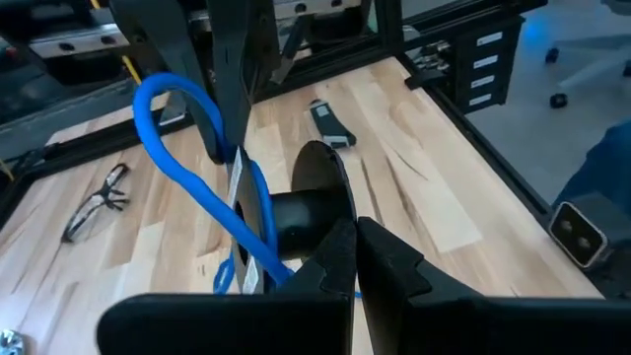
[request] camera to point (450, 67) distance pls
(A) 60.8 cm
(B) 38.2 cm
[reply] A
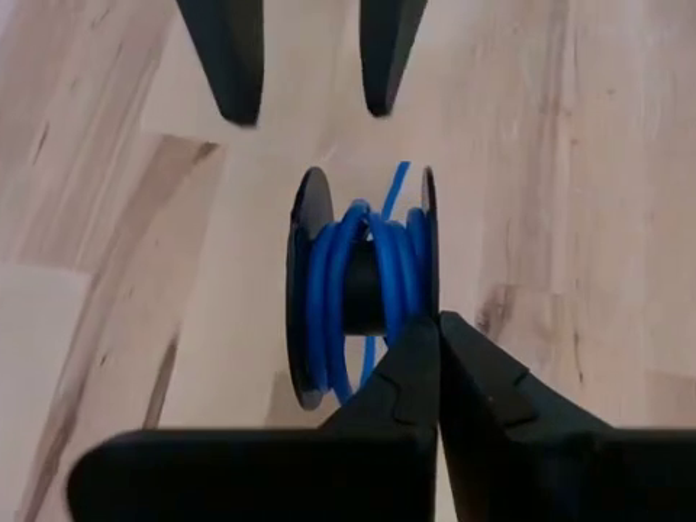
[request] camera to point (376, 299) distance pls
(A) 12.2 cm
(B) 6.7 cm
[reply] A
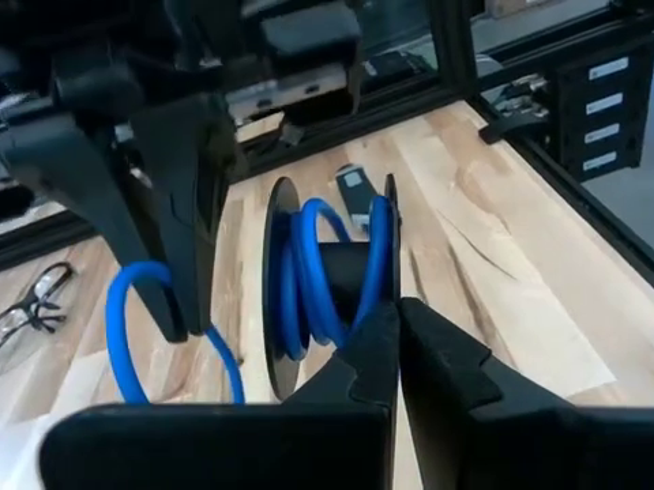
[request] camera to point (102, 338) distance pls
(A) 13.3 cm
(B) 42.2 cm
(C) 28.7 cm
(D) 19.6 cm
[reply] B
